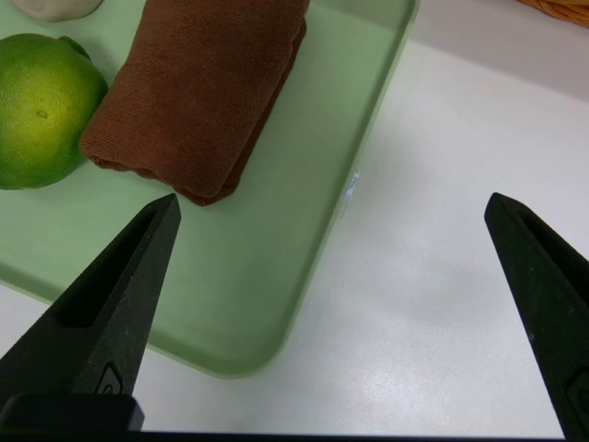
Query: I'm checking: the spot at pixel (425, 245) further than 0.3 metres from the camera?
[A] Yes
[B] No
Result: [B]
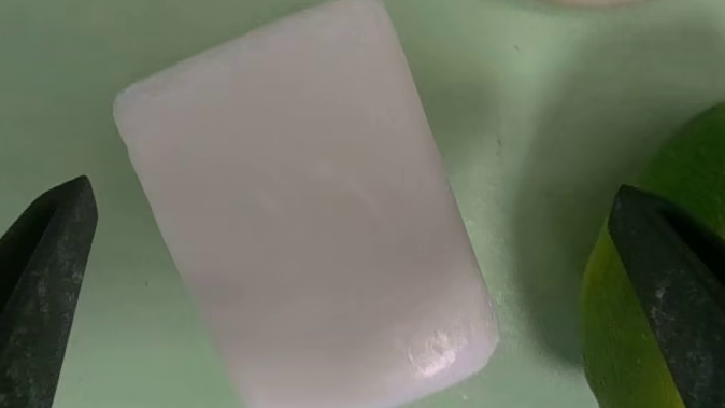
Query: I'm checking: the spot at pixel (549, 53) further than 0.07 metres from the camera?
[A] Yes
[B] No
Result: [A]
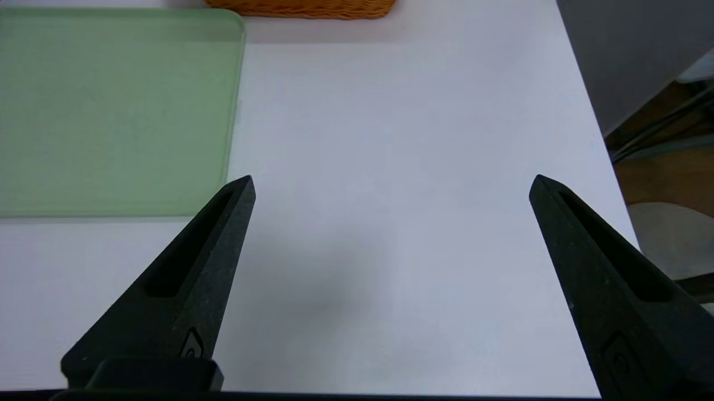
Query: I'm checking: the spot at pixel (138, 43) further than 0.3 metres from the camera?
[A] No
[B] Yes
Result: [B]
